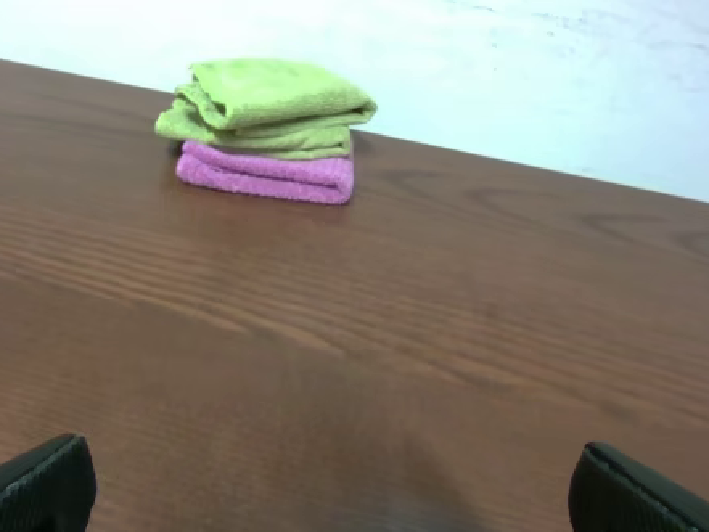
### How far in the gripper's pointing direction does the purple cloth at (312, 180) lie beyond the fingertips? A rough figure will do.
0.37 m

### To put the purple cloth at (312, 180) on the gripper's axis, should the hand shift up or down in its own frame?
Down

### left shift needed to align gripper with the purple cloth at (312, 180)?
Yep

